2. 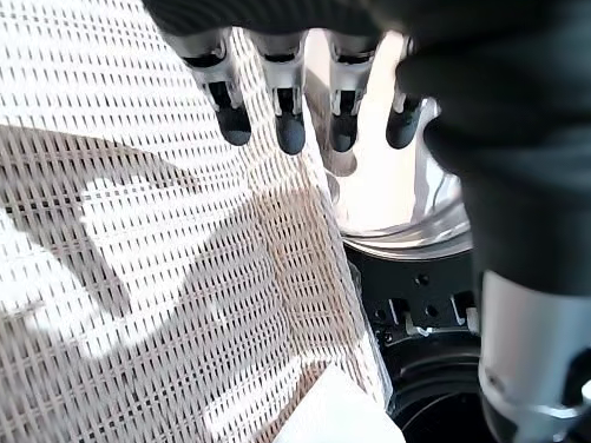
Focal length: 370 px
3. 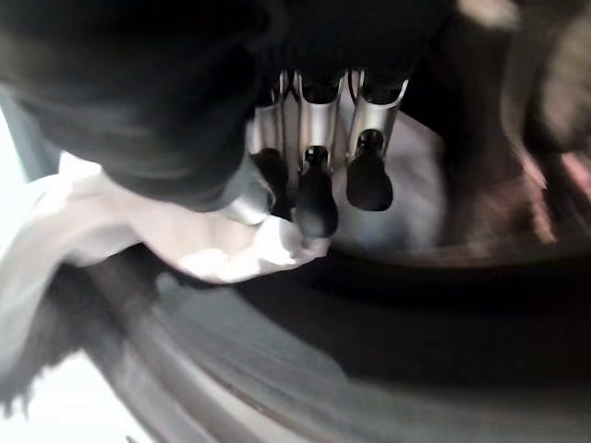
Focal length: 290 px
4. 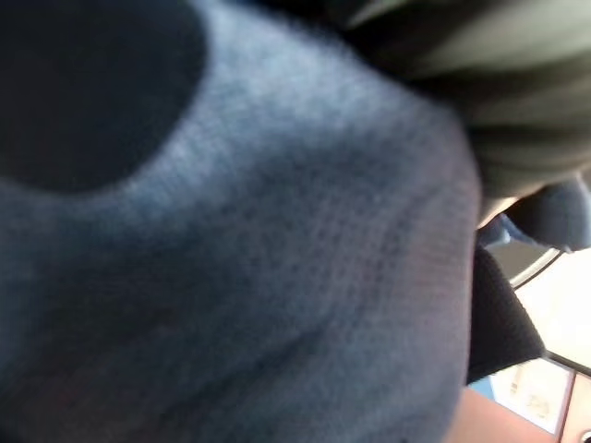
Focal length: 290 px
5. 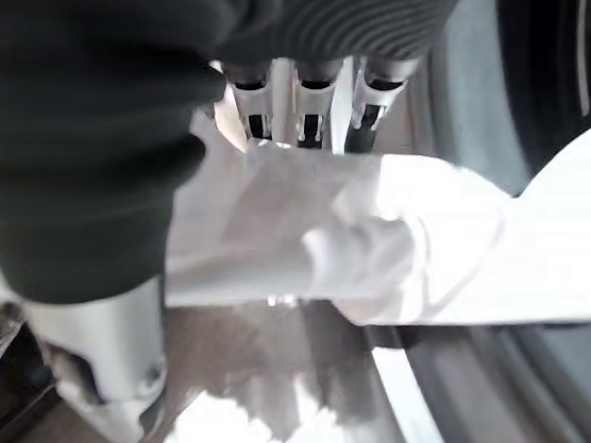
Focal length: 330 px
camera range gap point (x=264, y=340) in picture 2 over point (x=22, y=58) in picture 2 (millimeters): 106
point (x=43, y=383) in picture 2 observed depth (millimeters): 205
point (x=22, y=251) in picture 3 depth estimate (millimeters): 140
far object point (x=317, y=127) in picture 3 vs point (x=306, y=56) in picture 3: point (x=317, y=127) in picture 3
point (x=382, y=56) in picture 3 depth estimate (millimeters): 68
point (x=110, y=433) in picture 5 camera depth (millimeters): 84
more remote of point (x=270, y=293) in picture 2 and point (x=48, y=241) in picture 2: point (x=270, y=293) in picture 2
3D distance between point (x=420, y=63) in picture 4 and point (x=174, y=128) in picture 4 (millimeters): 44
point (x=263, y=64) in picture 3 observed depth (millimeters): 64
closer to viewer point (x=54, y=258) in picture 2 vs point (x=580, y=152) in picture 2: point (x=580, y=152) in picture 2
